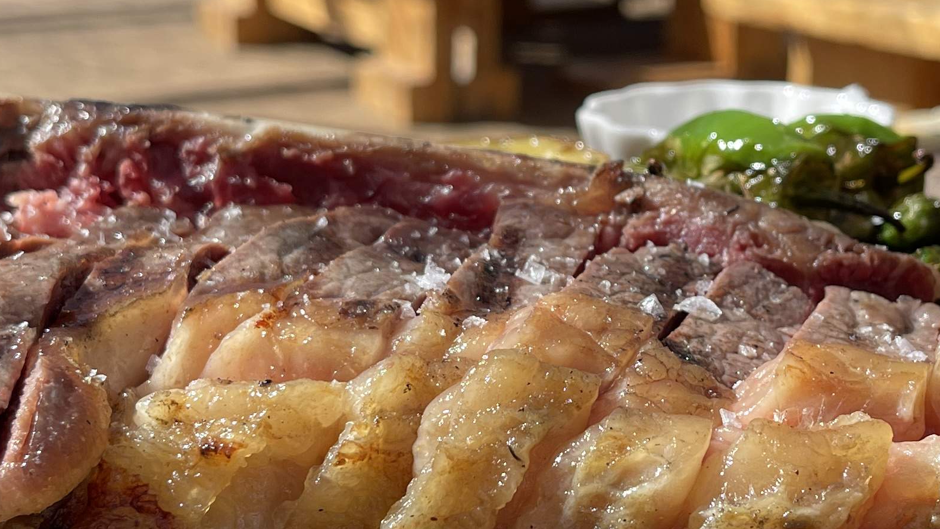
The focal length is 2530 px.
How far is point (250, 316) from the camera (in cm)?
36.5
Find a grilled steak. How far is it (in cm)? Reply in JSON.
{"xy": [313, 404], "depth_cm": 34.7}
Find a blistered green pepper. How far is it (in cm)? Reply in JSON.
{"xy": [724, 143], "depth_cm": 51.2}
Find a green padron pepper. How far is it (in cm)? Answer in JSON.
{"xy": [867, 155], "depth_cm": 50.1}
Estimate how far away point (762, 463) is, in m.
0.339
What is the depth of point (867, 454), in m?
0.338
